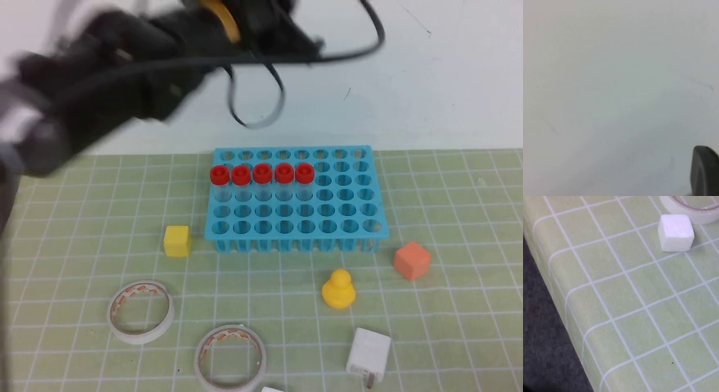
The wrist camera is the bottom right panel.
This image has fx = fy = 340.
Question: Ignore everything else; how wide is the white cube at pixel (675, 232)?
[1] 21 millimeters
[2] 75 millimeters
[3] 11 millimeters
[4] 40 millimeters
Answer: 4

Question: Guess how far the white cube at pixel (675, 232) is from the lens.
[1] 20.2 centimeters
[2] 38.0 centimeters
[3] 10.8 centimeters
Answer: 2

